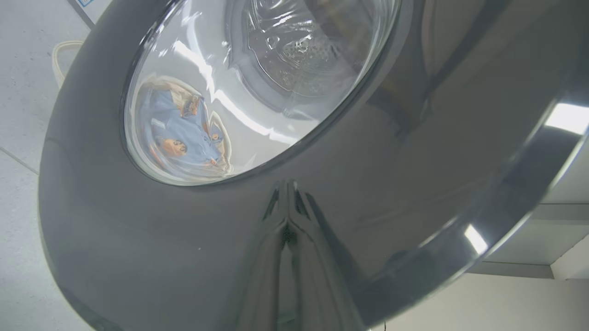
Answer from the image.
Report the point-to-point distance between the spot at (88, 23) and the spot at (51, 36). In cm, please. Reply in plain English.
Just about 9.9 centimetres.
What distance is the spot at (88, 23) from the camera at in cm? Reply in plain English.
51.8 centimetres or so.
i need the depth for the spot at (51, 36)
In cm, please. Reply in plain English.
Close to 44.8 centimetres.
